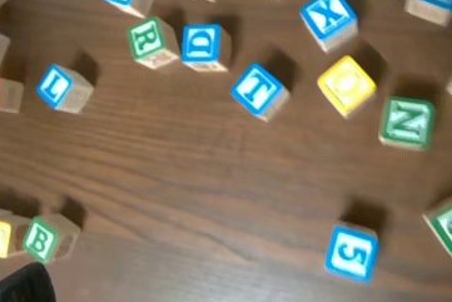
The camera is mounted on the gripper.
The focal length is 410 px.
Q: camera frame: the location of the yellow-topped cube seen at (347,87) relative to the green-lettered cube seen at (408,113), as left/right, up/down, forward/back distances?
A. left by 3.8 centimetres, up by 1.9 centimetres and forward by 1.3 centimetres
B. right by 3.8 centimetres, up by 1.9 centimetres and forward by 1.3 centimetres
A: A
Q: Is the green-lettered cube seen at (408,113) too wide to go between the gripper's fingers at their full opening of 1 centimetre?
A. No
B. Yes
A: B
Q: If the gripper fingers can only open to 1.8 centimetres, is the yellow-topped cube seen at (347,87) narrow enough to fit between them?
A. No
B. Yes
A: A
